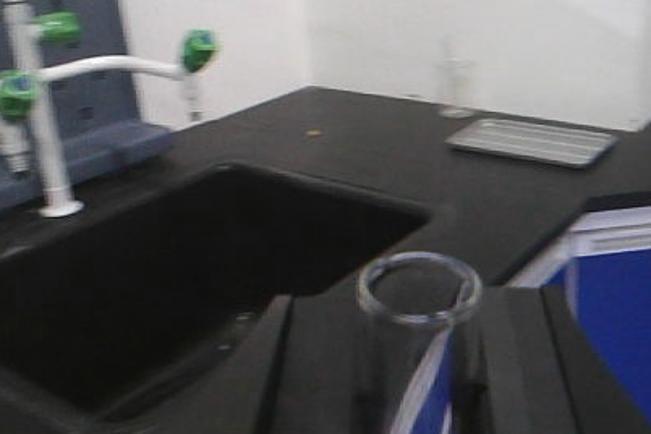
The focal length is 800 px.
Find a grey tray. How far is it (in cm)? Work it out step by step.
Location: (572, 148)
Edges: (458, 132), (603, 151)
Apparent size = sqrt((603 - 458)^2 + (151 - 132)^2) = 146 px
Real size: about 23.4 cm
Depth = focal length * real size / apparent size = 800 * 23.4 / 146 = 128.2 cm
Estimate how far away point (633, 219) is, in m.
1.111
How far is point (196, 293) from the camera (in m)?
1.205
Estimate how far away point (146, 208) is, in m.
1.112
